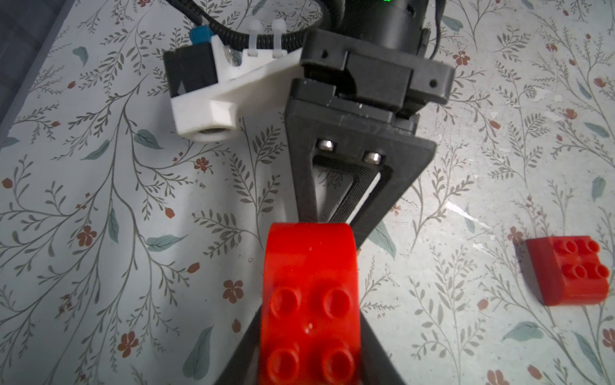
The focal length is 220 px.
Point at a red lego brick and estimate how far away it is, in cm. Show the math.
Pixel: (310, 329)
Endpoints: (263, 303), (358, 303)
Size in pixels = 358 - 263 = 95 px
True size ≈ 3.1 cm
Distance = focal length × true size / size in pixels = 220 × 3.1 / 95 = 7.2 cm
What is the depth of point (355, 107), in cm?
9.7
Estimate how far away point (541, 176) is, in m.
0.20
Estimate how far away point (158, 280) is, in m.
0.17
